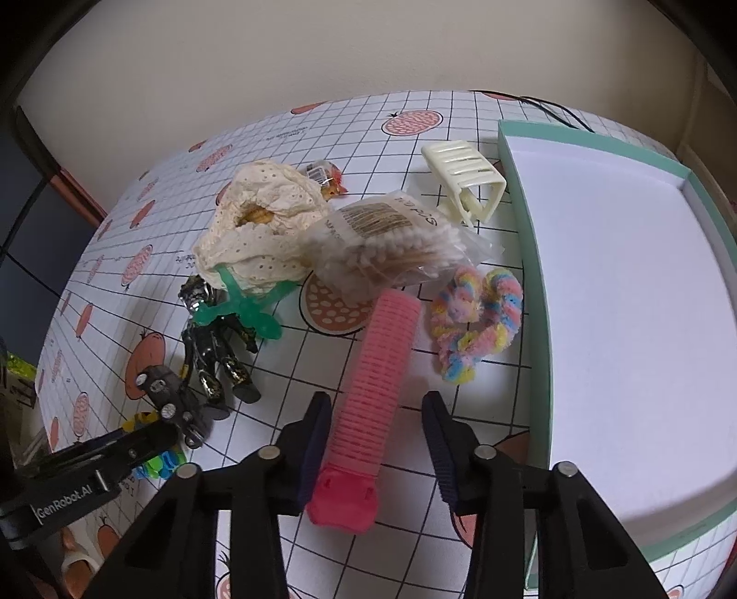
camera-to-pixel x=432, y=519 distance (meters): 0.103
how much farther pixel x=416, y=162 is than pixel x=295, y=504 (meters): 0.145
farther one between pixel x=188, y=395 and pixel x=377, y=113: pixel x=377, y=113
depth reading for pixel x=180, y=213 (meters): 0.286
pixel x=452, y=133 camera range (meters): 0.219
